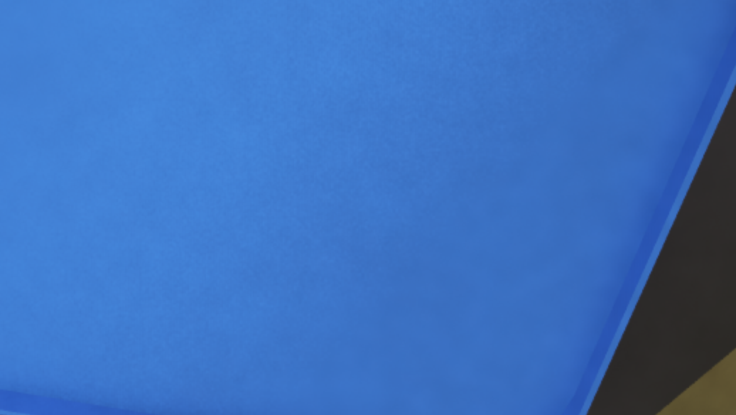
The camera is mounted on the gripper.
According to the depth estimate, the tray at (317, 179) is 31.1 centimetres from the camera.
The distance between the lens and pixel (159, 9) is 28.0 centimetres.
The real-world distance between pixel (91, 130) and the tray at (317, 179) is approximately 8.0 centimetres.
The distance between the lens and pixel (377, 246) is 32.4 centimetres.
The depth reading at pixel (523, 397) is 36.0 centimetres.
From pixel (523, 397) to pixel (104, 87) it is 20.5 centimetres.
